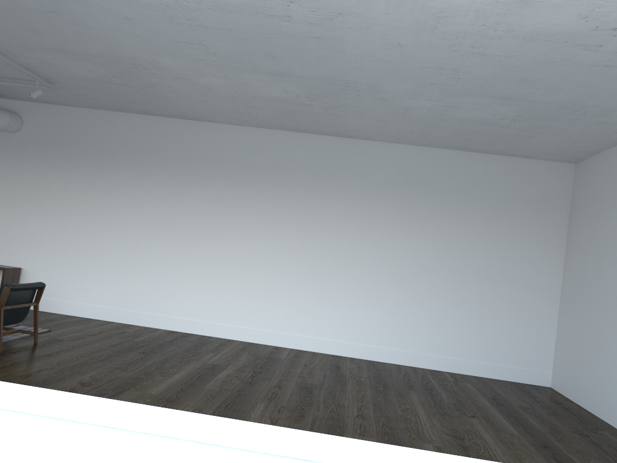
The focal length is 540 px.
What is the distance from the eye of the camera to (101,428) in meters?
2.50

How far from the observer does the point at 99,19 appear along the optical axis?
188 inches

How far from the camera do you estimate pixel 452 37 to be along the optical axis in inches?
165

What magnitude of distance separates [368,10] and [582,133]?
3.63 m

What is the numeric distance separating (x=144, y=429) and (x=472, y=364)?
6.38 metres

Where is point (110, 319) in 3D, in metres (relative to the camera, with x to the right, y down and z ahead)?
(-3.01, 1.34, 8.16)

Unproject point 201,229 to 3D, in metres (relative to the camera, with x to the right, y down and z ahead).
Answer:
(-1.62, -0.03, 8.14)

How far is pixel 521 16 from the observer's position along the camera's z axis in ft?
12.2

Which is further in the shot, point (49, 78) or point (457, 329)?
point (457, 329)

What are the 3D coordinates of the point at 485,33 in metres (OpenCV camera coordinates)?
(1.33, -1.50, 4.05)

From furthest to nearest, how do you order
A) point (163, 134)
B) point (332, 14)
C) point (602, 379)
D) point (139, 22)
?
point (163, 134) > point (602, 379) > point (139, 22) > point (332, 14)

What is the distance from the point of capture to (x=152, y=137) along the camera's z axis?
8285 millimetres

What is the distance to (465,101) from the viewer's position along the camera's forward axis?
5651 millimetres

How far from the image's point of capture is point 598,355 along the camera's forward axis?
20.7ft

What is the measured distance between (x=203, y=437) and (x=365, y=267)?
5883 mm

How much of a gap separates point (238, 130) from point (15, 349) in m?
4.28

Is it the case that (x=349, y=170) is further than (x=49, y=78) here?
Yes

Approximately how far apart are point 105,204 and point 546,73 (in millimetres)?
6416

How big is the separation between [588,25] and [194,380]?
14.9ft

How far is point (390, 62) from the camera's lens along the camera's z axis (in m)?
4.86

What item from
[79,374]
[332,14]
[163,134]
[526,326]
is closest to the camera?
[332,14]

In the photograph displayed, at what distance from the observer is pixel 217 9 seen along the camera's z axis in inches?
167

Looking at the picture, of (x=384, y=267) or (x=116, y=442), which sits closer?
(x=116, y=442)
